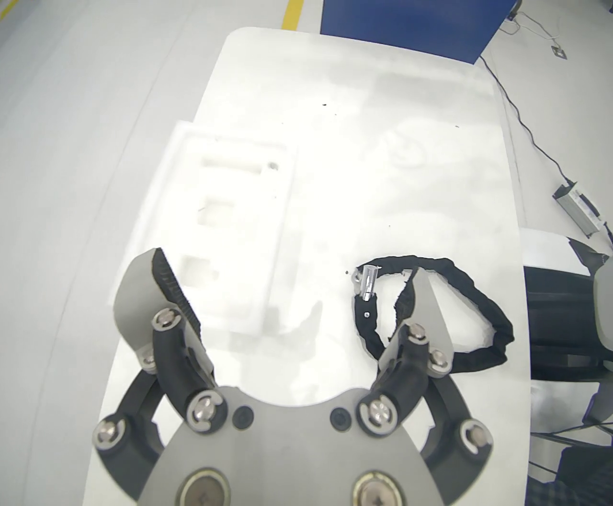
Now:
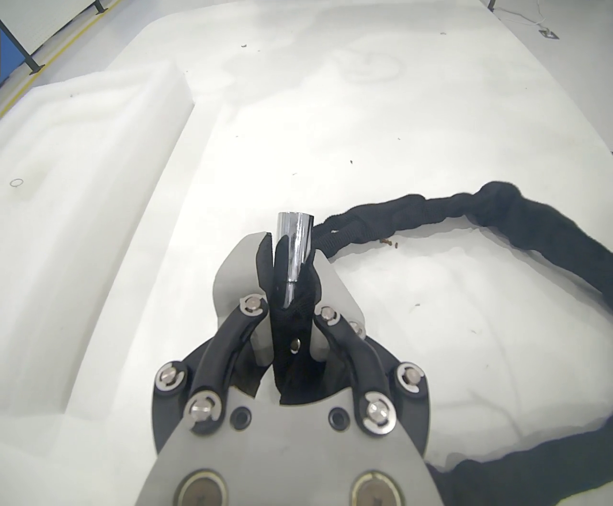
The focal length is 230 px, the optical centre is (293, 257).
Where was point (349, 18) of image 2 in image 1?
[398, 93]
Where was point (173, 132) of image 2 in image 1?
[291, 185]
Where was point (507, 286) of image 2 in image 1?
[443, 298]
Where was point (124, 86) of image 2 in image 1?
[260, 146]
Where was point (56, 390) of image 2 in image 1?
[262, 324]
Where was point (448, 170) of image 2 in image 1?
[433, 239]
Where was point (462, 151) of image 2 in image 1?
[442, 229]
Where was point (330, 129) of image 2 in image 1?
[380, 201]
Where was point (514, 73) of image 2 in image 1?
[488, 173]
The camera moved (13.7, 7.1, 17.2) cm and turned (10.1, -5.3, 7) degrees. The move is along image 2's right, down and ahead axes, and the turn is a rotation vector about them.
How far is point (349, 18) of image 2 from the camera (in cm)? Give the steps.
In image 1: (398, 93)
Lens distortion: too large to triangulate
Estimated depth ≈ 30.9 cm
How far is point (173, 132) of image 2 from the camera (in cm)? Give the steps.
In image 1: (291, 185)
Lens distortion: small
Without the rotation = (291, 185) rotated by (-10.1, 5.3, -7) degrees = (306, 227)
Shift in x = 306 − 173 = 133 px
Pixels from centre = 306 − 293 = 13 px
Depth = (focal length × move right − pixels from centre × move ahead) ÷ shift = (230 × 13.7 − 13 × 17.2) ÷ 133 = (3151 − 223.6) ÷ 133 = 2927.4 ÷ 133 = 22.0 cm
